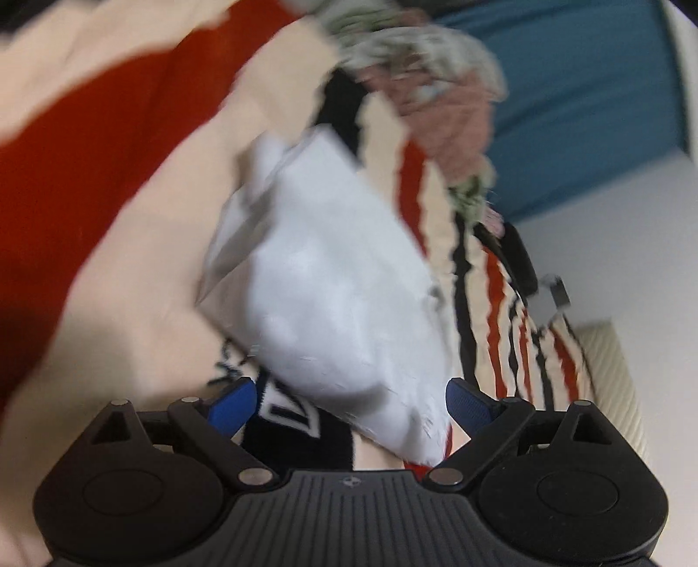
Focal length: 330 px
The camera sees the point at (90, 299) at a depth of 0.1 m.
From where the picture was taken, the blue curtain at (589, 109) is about 1.3 m away.
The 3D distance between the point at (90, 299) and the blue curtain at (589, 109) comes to 2.3 m.
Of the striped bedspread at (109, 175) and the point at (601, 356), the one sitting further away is the point at (601, 356).
